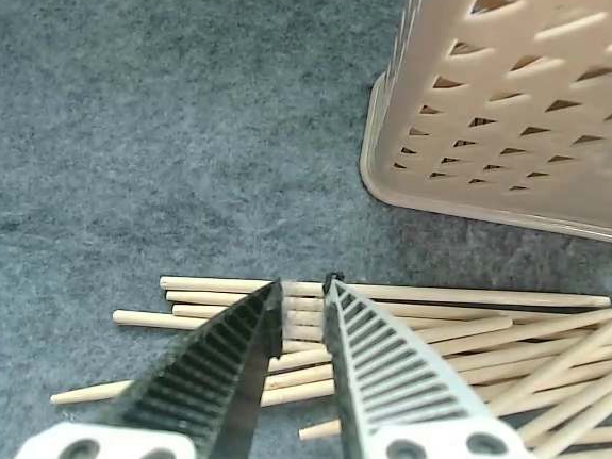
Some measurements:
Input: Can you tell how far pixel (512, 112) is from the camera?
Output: I'd say 13.9 centimetres.
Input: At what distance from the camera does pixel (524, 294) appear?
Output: I'd say 20.9 centimetres.
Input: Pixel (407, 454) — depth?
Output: 7.6 centimetres.
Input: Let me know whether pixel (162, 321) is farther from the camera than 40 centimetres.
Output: no
